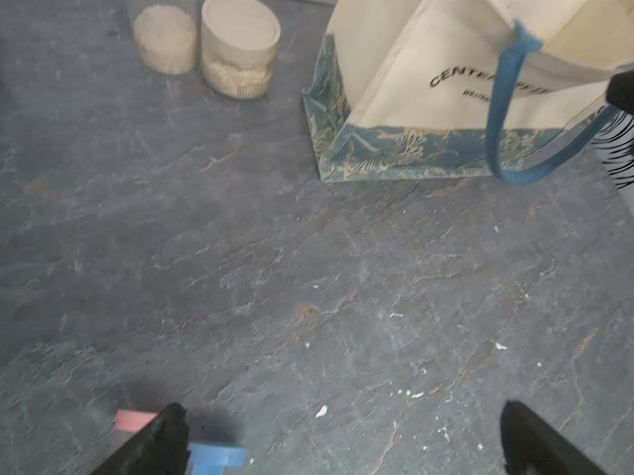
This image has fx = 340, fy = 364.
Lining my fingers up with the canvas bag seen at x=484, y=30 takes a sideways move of 0.103 meters right.
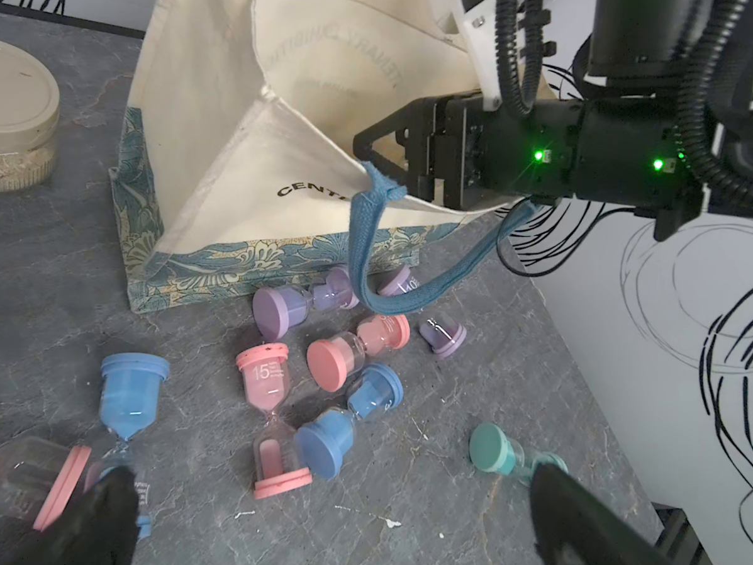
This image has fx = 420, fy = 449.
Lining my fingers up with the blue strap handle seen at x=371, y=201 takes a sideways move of 0.021 meters right.
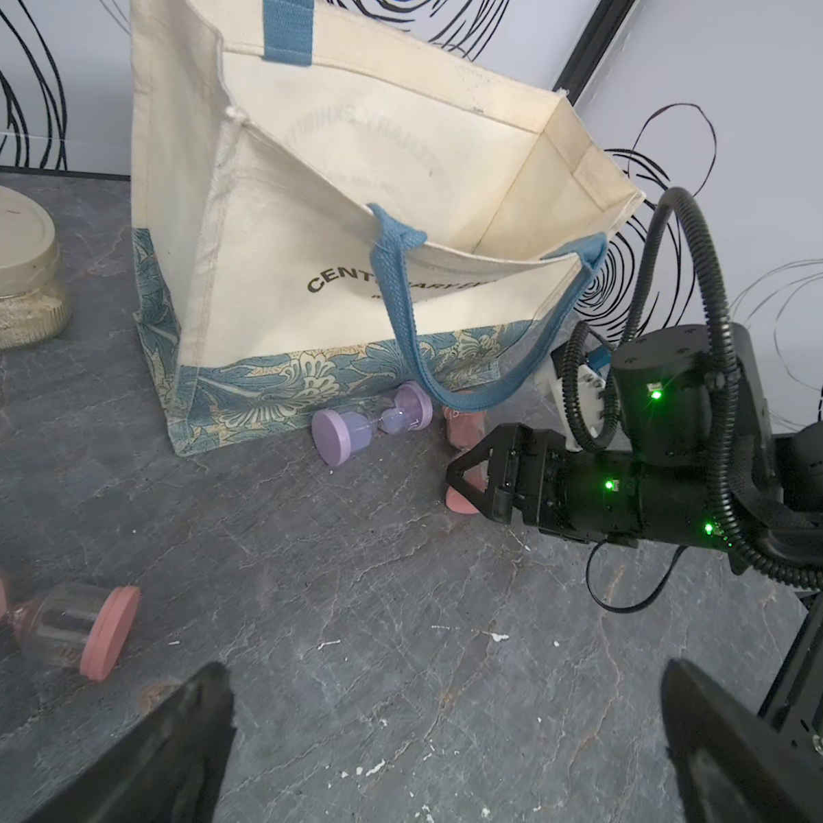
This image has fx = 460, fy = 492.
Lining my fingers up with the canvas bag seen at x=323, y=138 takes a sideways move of 0.092 meters left.
